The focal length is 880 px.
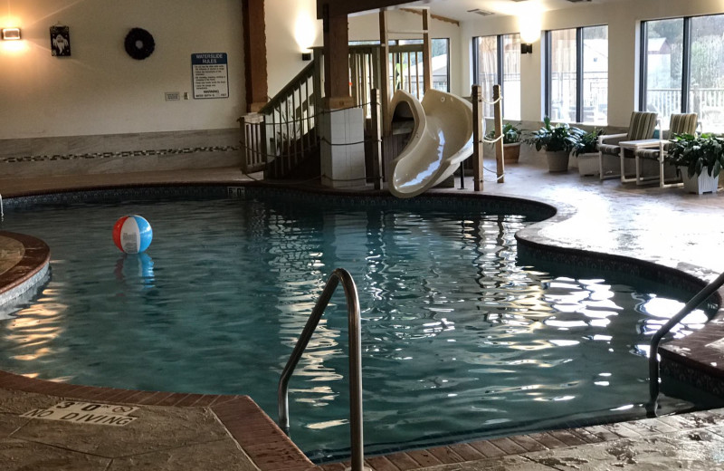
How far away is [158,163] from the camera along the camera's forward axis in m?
16.2

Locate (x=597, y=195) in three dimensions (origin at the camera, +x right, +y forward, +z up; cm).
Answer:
(291, 1081, 50)

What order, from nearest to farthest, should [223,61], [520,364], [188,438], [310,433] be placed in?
[188,438], [310,433], [520,364], [223,61]

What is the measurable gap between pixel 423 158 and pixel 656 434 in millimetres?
8382

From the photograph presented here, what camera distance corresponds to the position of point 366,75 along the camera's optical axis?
42.5ft

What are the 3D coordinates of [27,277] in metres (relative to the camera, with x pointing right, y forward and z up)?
(-2.76, 7.24, -0.35)

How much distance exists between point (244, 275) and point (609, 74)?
25.4ft

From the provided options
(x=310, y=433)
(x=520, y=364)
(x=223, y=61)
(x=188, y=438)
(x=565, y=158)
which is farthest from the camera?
(x=223, y=61)

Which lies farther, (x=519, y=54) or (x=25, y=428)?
(x=519, y=54)

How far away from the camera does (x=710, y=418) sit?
368 cm

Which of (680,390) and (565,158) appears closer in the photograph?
(680,390)

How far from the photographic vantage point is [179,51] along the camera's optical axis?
52.4 ft

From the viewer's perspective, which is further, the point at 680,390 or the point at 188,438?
the point at 680,390

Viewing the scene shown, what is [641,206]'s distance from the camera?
9648 millimetres

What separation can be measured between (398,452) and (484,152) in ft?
40.8

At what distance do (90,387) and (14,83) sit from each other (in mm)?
12153

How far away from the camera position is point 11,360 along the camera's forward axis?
5547mm

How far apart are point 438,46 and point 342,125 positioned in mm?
5381

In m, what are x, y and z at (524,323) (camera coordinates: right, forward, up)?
(1.10, 5.95, -0.60)

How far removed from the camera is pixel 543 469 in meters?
3.14

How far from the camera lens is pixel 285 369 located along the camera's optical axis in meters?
3.95

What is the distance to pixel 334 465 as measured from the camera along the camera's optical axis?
11.0 feet

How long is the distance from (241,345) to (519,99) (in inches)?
446
